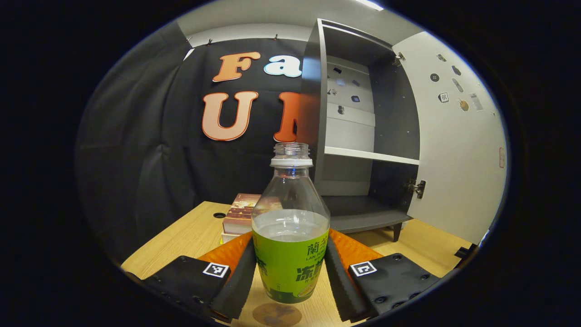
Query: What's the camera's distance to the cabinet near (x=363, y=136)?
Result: About 57.2cm.
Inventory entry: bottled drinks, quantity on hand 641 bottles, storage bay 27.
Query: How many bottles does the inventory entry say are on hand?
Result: The entry lists 641 bottles on hand.
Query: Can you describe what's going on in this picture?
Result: A gripper's two fingers are around a clear plastic bottle with a green label, with an open cabinet and a dark backdrop bearing large letters behind it.
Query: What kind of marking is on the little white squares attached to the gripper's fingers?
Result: Black-and-white square marker patterns
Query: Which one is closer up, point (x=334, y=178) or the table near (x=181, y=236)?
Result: The table near (x=181, y=236).
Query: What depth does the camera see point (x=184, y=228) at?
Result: About 38.6cm.
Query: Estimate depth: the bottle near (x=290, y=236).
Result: About 8.5cm.
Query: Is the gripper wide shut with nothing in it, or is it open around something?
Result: It is partly open, with its fingers on either side of the bottle.
